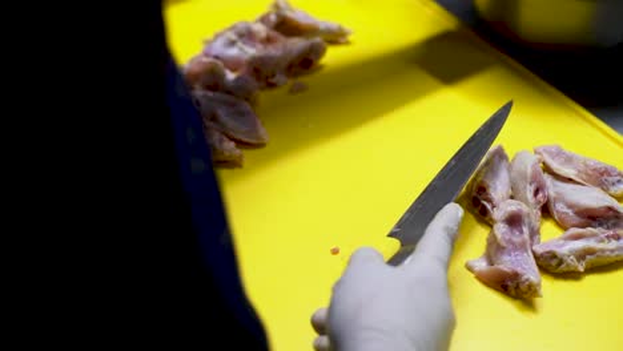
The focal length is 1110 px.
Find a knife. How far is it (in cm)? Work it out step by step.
Location: (446, 185)
Endpoints: (388, 262), (511, 100)
Apparent size = sqrt((511 - 388)^2 + (262 - 100)^2) = 203 px
Real size: about 17.0 cm
Distance = focal length * real size / apparent size = 1110 * 17.0 / 203 = 93.0 cm
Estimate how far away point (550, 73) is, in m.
1.119
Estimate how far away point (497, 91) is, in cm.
107.8
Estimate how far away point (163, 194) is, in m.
0.618
